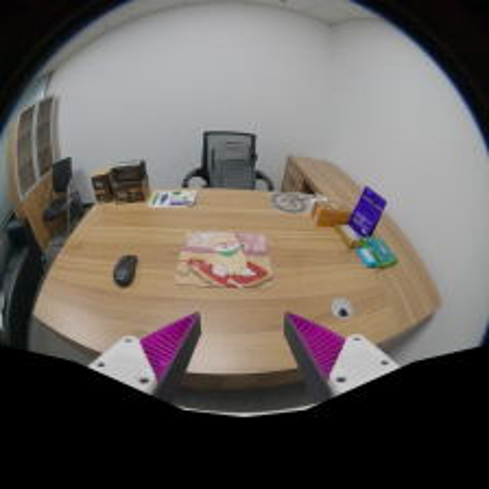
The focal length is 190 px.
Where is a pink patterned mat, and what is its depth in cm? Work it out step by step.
Position in the image: (225, 265)
Edges: (180, 259), (269, 259)
Size in the image = 269 − 180 = 89 px
Actual size ≈ 25.4 cm
Depth = focal length × actual size ÷ size in the image = 190 × 25.4 ÷ 89 = 54.2 cm
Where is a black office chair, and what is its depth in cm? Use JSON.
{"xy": [228, 160], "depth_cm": 129.5}
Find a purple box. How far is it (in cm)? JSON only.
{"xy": [367, 208], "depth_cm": 64.7}
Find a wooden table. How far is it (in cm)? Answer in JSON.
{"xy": [153, 306], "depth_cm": 39.5}
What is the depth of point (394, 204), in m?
0.902
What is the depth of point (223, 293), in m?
0.451
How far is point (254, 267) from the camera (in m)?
0.521
